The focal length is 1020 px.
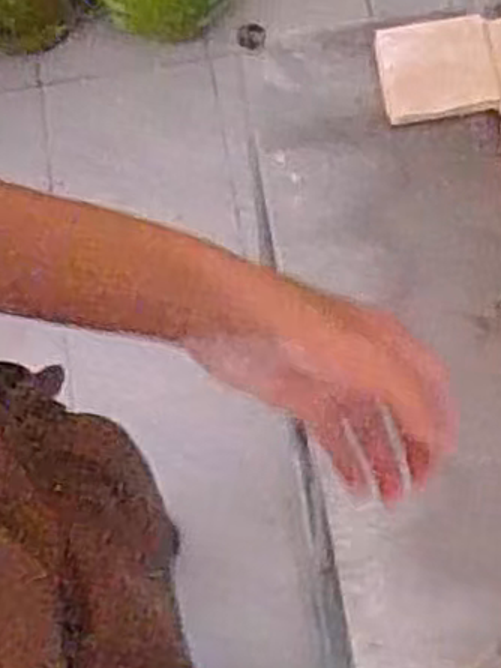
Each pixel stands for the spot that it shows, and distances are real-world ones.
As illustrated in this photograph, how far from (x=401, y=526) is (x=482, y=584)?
6.7 cm

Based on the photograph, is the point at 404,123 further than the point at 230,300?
Yes

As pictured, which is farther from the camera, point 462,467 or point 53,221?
point 462,467

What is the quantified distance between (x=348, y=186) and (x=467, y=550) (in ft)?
0.963

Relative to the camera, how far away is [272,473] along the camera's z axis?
1554 mm

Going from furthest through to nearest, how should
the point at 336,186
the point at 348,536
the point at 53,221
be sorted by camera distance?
the point at 336,186 → the point at 348,536 → the point at 53,221

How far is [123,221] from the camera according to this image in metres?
0.475

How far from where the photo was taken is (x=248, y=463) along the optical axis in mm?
1559

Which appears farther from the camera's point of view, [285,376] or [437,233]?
[437,233]

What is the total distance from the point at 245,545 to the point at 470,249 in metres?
0.884

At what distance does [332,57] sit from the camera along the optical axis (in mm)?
845

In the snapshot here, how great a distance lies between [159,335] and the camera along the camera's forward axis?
487 millimetres

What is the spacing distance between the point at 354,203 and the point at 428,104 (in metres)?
0.104

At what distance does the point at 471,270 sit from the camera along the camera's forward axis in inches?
31.30

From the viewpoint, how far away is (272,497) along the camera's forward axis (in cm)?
155.3

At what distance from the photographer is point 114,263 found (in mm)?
473

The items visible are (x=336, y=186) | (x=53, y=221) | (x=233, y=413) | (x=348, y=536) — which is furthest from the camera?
(x=233, y=413)

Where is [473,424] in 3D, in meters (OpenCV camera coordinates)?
(0.166, 0.066, 0.764)

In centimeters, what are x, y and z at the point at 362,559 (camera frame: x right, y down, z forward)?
(7.9, 15.9, 73.5)

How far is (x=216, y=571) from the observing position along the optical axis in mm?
1573

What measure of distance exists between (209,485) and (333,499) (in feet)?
2.761

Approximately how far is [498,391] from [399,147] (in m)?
0.209

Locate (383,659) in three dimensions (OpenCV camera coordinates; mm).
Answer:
(90, 220, 710)
